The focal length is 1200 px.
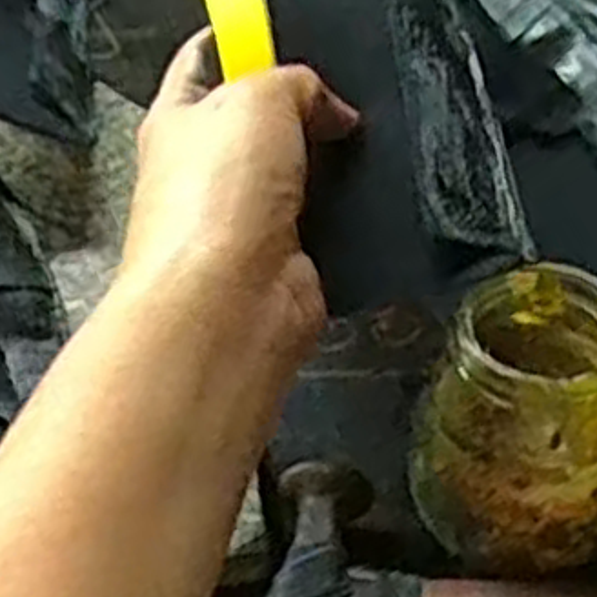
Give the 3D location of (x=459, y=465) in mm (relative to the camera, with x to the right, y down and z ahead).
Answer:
(47, 49, 350)

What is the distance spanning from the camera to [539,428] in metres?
0.333

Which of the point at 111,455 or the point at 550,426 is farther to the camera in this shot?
the point at 550,426

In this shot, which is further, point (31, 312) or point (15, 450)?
point (31, 312)

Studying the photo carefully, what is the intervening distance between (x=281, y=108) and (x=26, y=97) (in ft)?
0.504

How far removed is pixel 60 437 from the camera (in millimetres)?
274

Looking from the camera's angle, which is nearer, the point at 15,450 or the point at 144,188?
the point at 15,450

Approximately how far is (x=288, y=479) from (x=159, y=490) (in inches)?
4.49

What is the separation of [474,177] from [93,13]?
1.035ft

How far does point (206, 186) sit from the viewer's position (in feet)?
1.013

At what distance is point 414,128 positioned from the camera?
0.369m

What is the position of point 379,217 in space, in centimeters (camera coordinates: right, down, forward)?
(2.5, -2.5, 36.5)

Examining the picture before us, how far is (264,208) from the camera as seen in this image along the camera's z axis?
12.35 inches

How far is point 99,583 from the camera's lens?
26.1cm

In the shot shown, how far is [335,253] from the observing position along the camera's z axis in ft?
1.219

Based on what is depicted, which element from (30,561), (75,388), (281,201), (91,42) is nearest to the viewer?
(30,561)

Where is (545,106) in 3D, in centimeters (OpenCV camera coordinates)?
(10.5, -8.2, 51.1)

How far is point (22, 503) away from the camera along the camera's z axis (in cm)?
26.4

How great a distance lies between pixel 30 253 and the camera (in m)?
0.431

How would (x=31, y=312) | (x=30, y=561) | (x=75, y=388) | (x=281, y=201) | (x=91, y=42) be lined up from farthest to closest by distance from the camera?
(x=91, y=42)
(x=31, y=312)
(x=281, y=201)
(x=75, y=388)
(x=30, y=561)

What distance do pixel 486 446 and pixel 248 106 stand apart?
116mm

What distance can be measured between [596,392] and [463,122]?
0.098 meters

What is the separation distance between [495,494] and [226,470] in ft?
0.290
